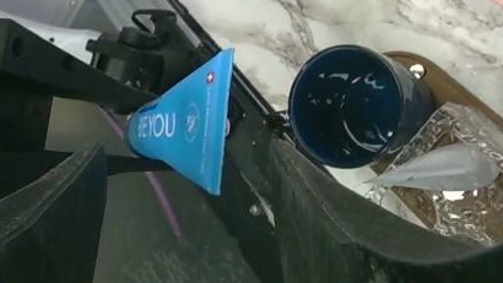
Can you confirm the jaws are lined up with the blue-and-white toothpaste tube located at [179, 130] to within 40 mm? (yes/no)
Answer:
Yes.
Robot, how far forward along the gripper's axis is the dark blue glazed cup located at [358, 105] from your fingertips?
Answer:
174 mm.
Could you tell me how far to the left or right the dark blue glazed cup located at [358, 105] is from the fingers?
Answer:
139 mm to the right.
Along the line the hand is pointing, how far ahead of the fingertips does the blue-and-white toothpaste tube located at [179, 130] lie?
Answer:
25 mm.
